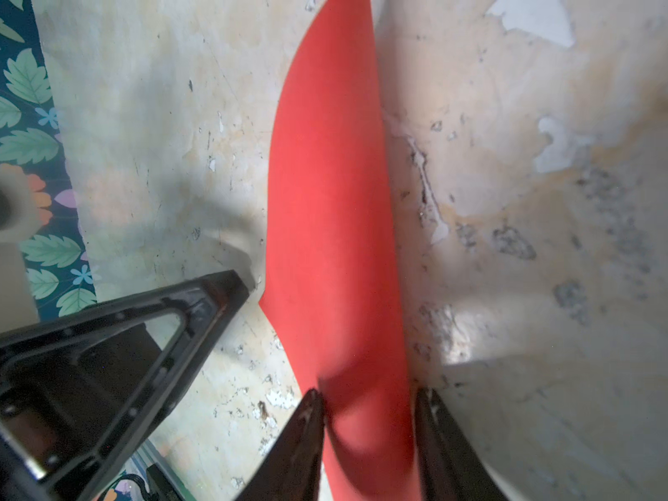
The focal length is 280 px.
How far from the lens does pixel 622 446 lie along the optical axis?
0.200ft

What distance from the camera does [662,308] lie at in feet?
0.174

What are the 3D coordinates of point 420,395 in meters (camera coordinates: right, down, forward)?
(0.028, 0.043, 0.088)

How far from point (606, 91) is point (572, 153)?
0.013m

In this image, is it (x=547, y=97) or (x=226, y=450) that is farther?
(x=226, y=450)

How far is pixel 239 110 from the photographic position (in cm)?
14.3

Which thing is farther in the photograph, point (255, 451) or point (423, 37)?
point (255, 451)

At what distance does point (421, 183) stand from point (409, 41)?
0.128 feet

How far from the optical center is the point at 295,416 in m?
0.085

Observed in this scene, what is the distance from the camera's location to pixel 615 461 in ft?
0.204

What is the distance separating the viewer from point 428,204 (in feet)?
0.277

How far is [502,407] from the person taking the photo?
0.078 metres

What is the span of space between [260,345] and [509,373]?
131mm

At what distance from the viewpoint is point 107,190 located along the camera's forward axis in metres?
0.344

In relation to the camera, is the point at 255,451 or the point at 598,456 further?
the point at 255,451

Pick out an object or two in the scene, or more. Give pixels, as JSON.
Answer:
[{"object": "sheet", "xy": [330, 195]}]

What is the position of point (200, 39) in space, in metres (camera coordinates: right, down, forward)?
(-0.072, -0.107, 0.158)

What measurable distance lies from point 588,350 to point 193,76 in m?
0.212
